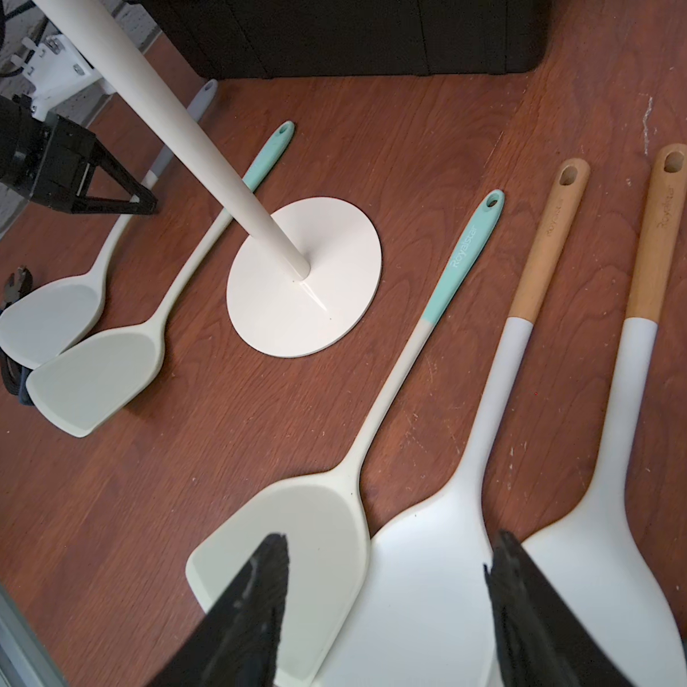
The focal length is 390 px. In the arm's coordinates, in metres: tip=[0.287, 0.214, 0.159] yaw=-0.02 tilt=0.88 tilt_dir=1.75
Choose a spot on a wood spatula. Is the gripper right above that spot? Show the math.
Wood spatula: at (425, 565)
Going straight down, the gripper lands at: (449, 529)
Error right in the image ~ -0.015 m
Error up in the image ~ -0.017 m
Image right, in the arm's axes = (cos(yaw), sin(yaw)) = (cos(-0.02), sin(-0.02)) = (1.000, -0.020)
Image up, in the arm's axes = (-sin(yaw), cos(yaw)) = (0.020, 1.000)
Move = error right * image right + error up * image up = -0.015 * (1.000, -0.020) + (-0.017) * (0.020, 1.000) = (-0.015, -0.017) m
Target = tip + move = (0.287, 0.214) + (-0.015, -0.017) = (0.272, 0.197) m
Distance to move = sqrt((-0.015)**2 + (-0.017)**2) = 0.023 m
Lined up (within 0.02 m)? 0.023 >= 0.02, so no
